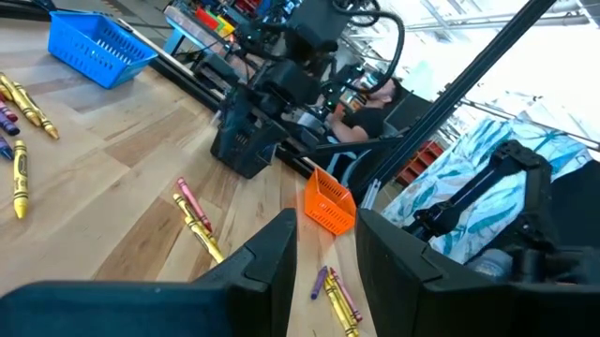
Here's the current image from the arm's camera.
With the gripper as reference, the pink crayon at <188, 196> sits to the left.
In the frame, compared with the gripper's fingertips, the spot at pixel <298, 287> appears lower.
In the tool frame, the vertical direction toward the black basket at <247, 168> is down.
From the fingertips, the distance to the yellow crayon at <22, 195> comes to 276 mm.
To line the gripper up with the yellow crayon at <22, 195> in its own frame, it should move 241 mm left and 48 mm down.
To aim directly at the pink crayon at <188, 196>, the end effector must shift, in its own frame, down.
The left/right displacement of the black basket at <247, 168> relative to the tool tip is 110 mm left.
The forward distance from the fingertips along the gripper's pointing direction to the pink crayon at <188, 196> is 264 mm.
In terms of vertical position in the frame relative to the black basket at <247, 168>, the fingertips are further down.
